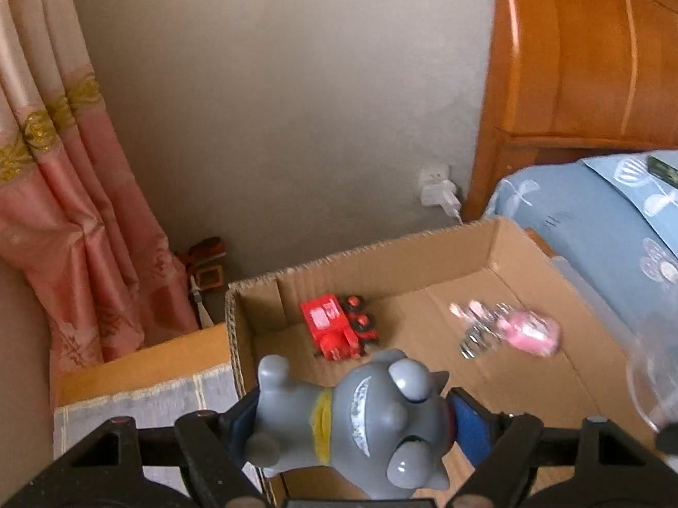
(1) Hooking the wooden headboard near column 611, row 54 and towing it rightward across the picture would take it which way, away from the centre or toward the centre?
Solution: Away from the centre
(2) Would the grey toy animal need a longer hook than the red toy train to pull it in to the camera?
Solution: No
